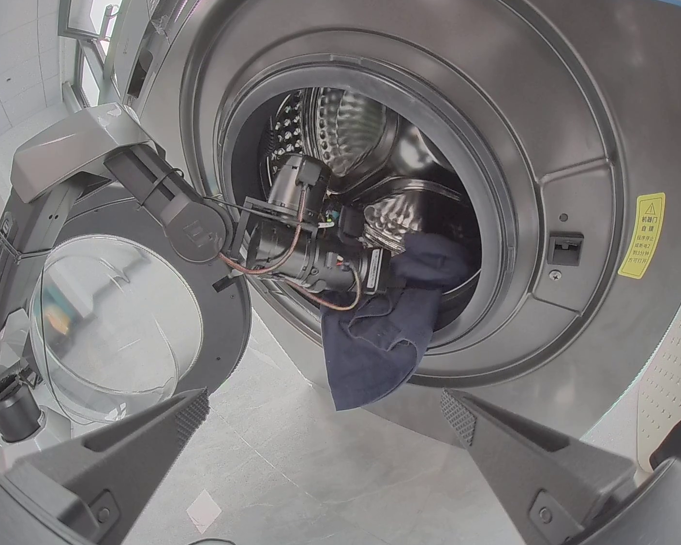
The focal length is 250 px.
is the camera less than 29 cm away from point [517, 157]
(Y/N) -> Y
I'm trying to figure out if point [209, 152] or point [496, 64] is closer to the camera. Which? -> point [496, 64]
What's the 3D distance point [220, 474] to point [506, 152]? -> 80.2 cm
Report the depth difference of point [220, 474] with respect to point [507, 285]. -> 32.4 cm
